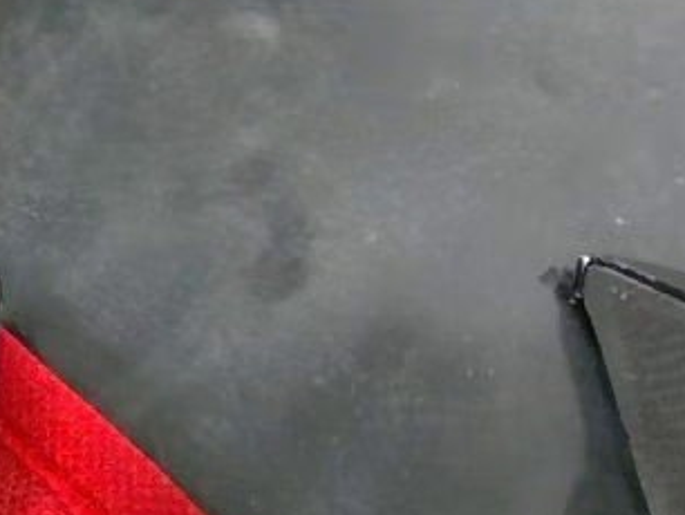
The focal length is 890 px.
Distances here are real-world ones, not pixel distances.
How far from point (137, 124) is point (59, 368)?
0.119ft

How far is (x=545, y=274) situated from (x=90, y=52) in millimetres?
69

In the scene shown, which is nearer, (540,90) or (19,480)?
(19,480)

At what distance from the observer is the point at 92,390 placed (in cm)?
10.3

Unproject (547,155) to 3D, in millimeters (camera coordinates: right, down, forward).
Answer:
(26, -13, 121)

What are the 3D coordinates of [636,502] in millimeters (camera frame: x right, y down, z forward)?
(30, 25, 97)

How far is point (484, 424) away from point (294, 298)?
26mm

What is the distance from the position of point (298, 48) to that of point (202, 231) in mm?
32

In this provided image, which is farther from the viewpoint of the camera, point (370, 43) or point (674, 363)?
point (370, 43)

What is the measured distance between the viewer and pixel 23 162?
116 millimetres

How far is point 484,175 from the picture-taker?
11.9 centimetres

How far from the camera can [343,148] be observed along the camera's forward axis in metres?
0.12

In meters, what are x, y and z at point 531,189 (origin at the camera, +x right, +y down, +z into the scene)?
(0.024, -0.009, 0.119)

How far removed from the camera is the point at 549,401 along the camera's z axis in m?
0.11

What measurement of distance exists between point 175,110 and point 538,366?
58 millimetres

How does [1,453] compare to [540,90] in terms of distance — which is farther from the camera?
[540,90]

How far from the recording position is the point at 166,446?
0.331ft

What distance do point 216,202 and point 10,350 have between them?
1.36 inches

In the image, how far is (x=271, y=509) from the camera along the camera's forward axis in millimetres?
99

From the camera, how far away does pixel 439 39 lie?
12.8 cm

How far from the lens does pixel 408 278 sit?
4.41 inches
